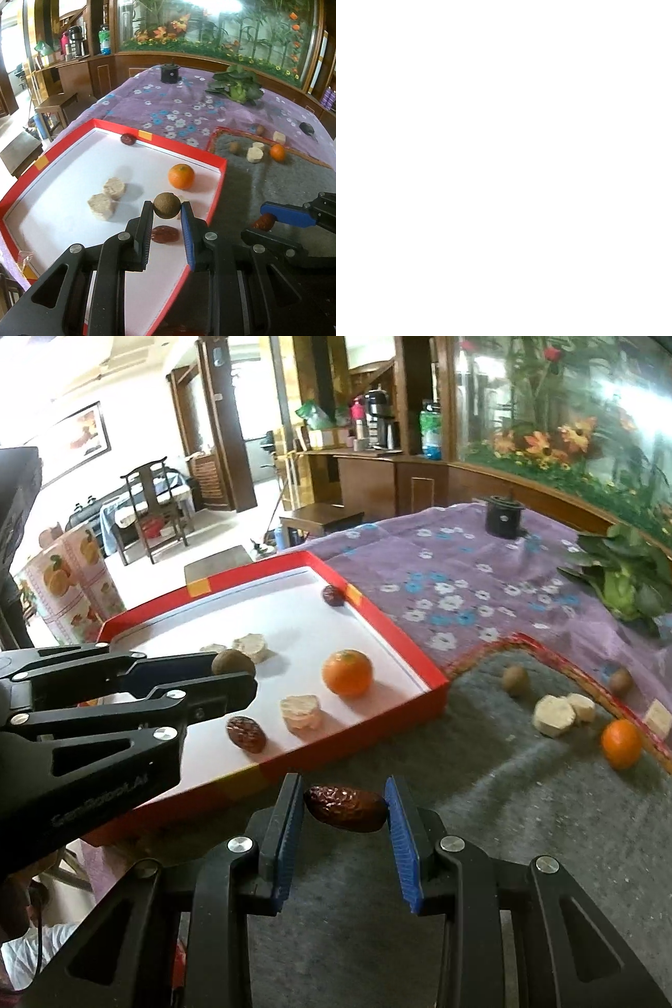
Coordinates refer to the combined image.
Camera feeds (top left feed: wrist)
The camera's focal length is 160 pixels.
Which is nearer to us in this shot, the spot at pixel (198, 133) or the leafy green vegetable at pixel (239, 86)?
spot at pixel (198, 133)

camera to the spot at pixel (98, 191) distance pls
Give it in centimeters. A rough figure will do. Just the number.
20

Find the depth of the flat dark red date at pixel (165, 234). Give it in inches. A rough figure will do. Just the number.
6

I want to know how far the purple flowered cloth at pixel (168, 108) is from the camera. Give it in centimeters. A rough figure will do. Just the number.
37

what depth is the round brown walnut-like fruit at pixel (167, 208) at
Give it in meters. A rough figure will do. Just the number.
0.12

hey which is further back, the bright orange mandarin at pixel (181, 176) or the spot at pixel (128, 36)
spot at pixel (128, 36)

